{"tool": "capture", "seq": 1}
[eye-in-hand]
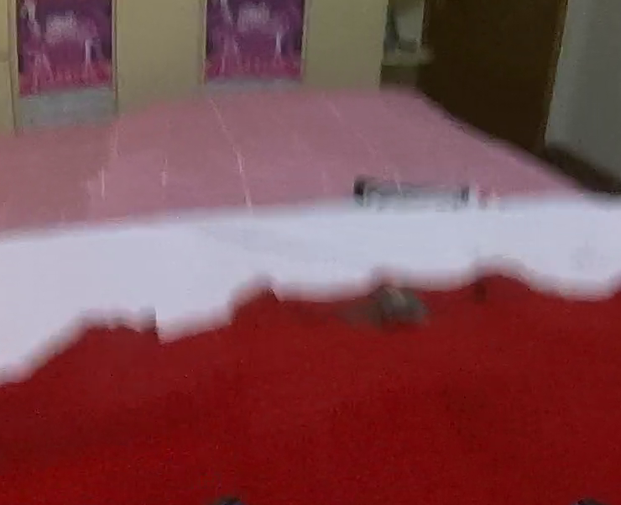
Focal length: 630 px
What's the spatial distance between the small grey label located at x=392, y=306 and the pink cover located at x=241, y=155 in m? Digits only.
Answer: 1.06
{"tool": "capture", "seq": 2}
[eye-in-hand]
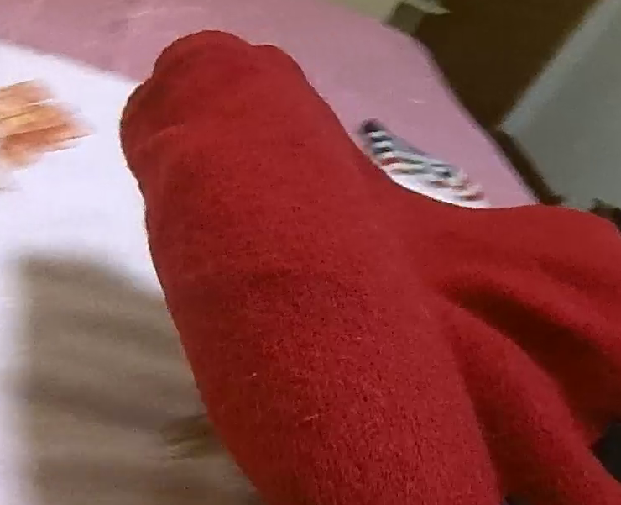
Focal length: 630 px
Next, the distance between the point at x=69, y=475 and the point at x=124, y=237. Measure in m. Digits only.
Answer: 0.16
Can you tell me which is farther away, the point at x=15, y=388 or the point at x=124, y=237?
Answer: point at x=124, y=237
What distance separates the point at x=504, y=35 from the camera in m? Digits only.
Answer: 3.31
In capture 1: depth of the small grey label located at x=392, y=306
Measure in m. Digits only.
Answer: 0.28
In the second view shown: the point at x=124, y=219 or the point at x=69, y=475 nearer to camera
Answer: point at x=69, y=475
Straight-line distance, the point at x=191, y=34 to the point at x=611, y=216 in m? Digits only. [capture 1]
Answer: 2.26
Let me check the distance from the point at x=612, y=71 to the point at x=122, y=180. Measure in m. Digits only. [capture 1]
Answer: 2.76
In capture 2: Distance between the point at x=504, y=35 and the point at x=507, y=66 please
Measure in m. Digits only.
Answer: 0.21
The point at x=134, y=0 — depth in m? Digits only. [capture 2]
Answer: 1.45
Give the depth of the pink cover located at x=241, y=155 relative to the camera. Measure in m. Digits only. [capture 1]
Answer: 1.30
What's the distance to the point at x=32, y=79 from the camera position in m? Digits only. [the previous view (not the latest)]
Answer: 2.28
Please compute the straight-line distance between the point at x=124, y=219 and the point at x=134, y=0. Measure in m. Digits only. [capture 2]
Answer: 1.29
